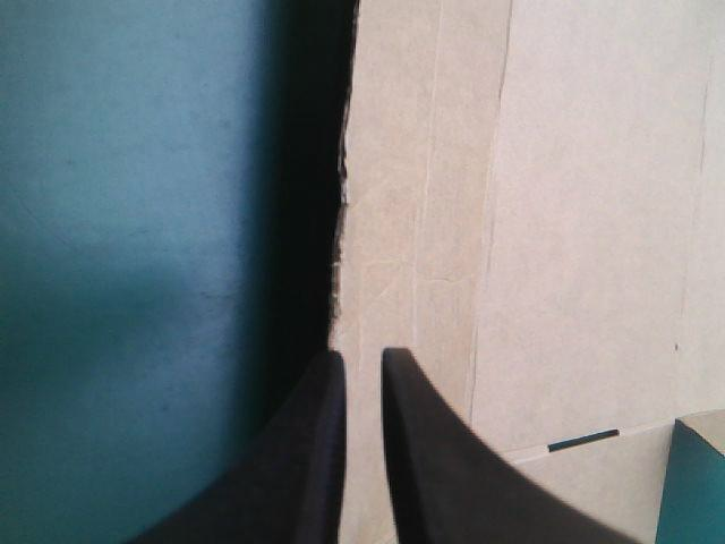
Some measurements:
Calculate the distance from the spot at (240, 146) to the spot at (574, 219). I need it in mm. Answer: 168 millimeters
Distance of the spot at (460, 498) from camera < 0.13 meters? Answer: yes
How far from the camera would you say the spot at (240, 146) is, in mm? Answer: Depth: 177 millimeters.
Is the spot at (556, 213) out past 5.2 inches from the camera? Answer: yes
